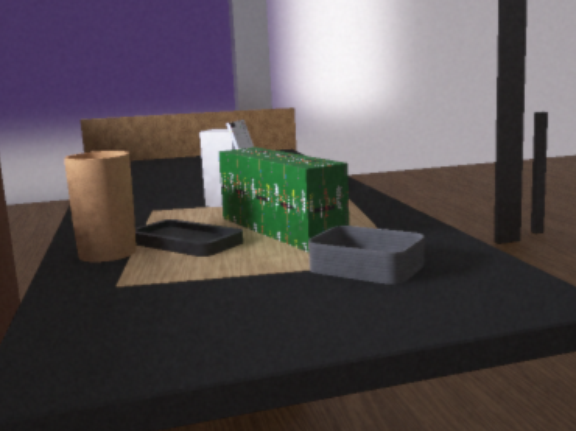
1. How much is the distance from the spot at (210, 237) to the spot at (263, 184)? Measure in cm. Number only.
10
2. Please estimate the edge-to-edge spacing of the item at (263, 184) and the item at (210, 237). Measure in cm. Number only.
4
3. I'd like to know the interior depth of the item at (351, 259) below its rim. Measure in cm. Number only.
3
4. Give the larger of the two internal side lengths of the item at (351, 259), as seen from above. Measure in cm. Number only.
11
